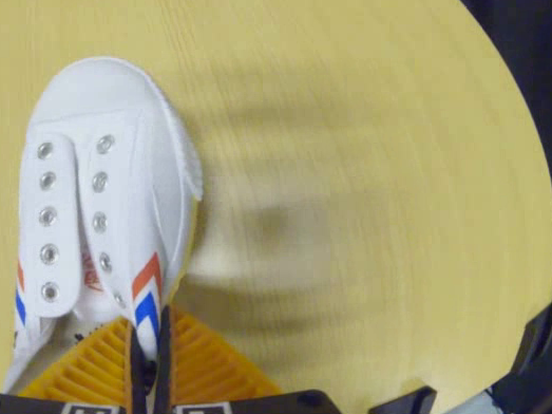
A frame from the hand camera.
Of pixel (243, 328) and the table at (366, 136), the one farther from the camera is the table at (366, 136).
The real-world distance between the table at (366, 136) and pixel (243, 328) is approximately 0.170 m.
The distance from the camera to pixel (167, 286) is 0.132 m.
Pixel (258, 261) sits 0.212 m from the camera.
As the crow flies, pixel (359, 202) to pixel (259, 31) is 0.167 m.
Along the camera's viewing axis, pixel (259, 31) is 0.239 m out.
